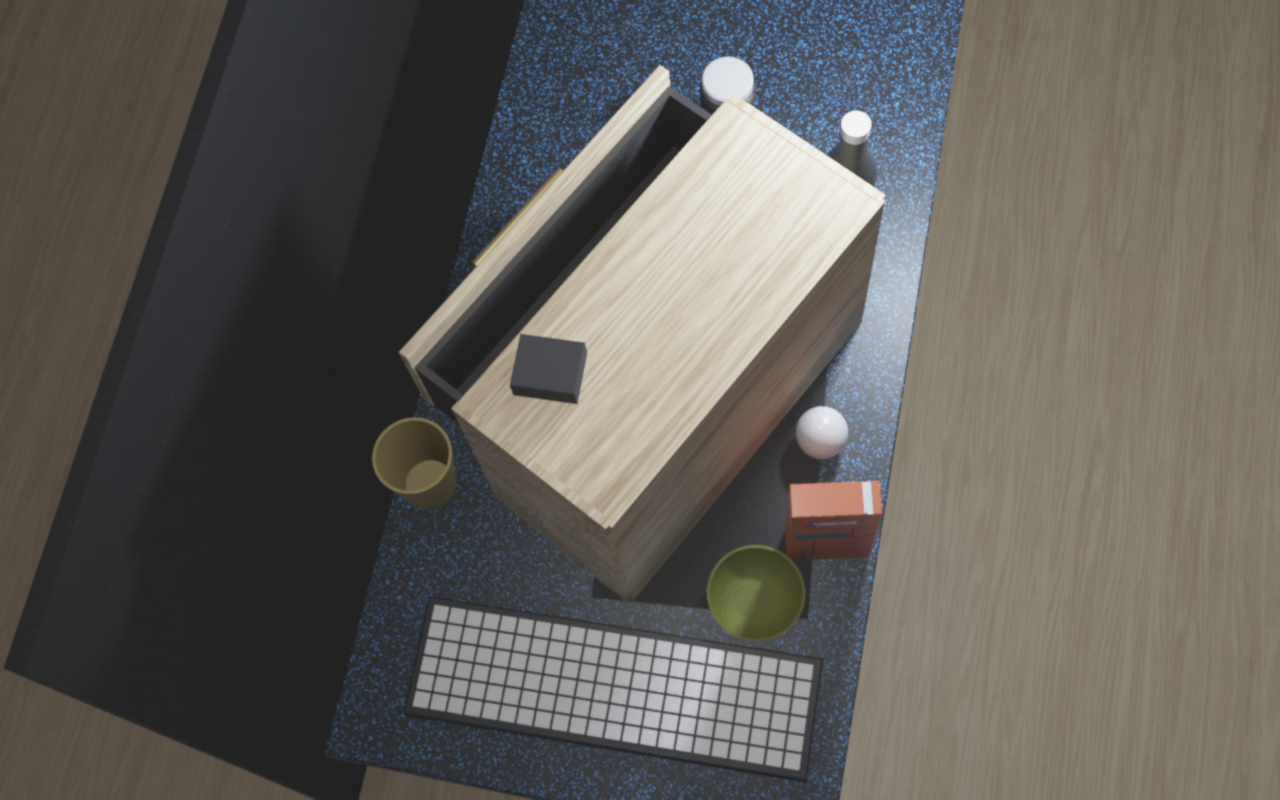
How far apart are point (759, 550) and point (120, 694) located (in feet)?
2.225

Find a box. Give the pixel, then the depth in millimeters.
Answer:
(832,520), 1586 millimeters

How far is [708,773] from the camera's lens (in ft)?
5.456

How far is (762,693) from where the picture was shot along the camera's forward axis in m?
1.671

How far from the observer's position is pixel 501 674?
5.560ft

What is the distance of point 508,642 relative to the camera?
1706mm

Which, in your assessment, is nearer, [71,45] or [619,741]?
[619,741]

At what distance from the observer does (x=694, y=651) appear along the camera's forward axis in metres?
1.691

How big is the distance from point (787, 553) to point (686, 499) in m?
0.147

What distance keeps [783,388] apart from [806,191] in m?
0.240

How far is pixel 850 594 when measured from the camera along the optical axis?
5.642 feet

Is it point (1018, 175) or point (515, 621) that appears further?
point (1018, 175)

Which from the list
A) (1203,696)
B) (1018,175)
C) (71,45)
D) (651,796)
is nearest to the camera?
(651,796)

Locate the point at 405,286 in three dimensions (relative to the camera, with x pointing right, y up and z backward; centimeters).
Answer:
(-34.9, 16.9, -235.2)

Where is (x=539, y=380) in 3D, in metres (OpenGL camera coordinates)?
(-0.093, 0.018, -1.468)

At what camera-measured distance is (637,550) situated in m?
1.593

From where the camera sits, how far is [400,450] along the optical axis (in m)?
1.750

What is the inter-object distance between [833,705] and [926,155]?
670 mm
